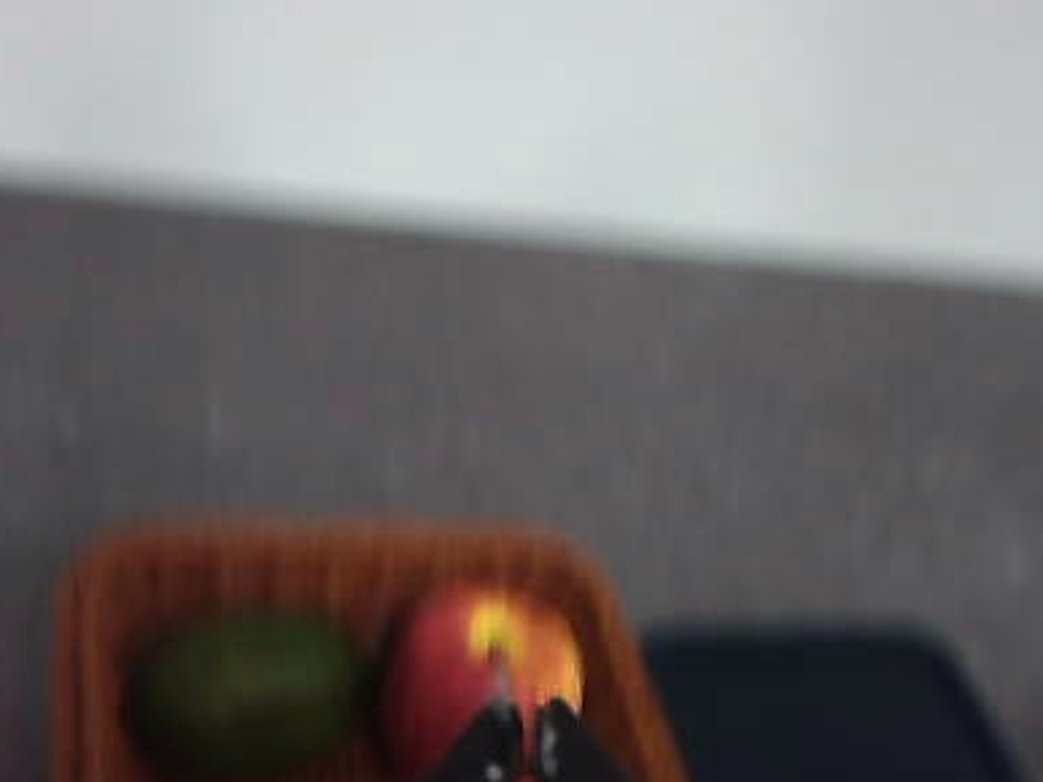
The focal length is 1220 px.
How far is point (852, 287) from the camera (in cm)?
89.9
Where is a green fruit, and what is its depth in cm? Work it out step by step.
Pixel: (246, 697)
Endpoints: (128, 697), (359, 697)
Size in pixels = 359 - 128 = 231 px
True size ~ 7.7 cm
Distance = focal length * true size / size in pixels = 1220 * 7.7 / 231 = 40.7 cm
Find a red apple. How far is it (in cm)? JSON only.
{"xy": [481, 643], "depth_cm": 43.3}
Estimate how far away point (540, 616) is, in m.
0.474
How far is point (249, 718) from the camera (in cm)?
40.8
